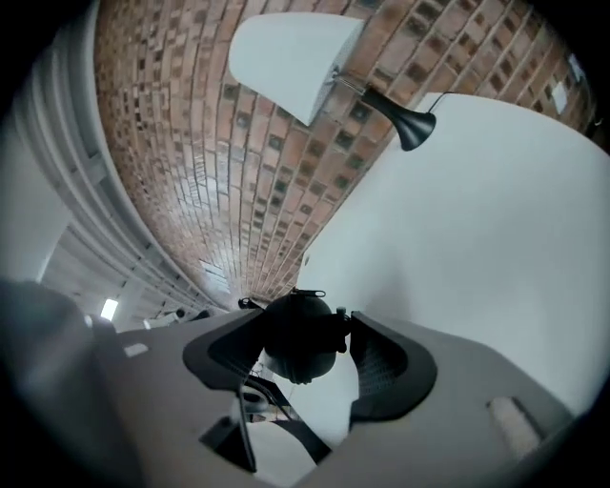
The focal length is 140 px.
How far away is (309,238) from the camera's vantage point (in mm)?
687

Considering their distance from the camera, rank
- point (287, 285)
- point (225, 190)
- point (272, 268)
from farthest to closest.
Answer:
point (287, 285) > point (272, 268) > point (225, 190)

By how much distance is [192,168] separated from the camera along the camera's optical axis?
452mm

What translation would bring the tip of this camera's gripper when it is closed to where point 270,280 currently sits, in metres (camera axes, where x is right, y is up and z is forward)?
(-0.321, -0.288, 1.112)

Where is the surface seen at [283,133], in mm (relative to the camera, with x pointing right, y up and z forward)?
(-67, 300, 345)

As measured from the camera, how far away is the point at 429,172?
0.164 m

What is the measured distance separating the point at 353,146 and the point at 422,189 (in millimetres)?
258

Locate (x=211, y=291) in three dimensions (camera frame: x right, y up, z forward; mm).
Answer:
(-1806, -925, 2335)

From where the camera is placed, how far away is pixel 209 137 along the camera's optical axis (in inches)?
14.10

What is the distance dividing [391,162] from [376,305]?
0.916 feet

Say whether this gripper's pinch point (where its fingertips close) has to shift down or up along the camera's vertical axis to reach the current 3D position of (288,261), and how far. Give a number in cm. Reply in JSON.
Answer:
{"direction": "down", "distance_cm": 7.1}

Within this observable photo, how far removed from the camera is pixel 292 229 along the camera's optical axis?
25.68 inches

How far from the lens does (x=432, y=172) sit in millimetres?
159

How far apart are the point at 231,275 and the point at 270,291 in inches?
17.18

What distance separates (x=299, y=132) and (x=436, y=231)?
38.9cm

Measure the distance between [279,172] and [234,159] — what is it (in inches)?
6.43

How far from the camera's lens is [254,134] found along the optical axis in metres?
0.352

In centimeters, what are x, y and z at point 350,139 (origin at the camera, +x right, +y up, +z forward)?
(11.3, 27.3, 33.1)

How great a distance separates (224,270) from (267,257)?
0.651 meters

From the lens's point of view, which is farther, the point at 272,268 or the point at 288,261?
the point at 272,268

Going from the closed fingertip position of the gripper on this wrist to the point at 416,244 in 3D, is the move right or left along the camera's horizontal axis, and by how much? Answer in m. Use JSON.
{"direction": "right", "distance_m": 0.140}

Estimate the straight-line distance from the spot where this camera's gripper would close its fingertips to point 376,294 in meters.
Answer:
0.122

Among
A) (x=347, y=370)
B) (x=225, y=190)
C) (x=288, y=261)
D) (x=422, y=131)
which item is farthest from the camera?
(x=288, y=261)

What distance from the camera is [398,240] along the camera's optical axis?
0.591 feet

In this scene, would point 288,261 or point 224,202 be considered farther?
point 288,261

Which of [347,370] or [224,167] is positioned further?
[224,167]

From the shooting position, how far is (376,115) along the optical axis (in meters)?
0.269
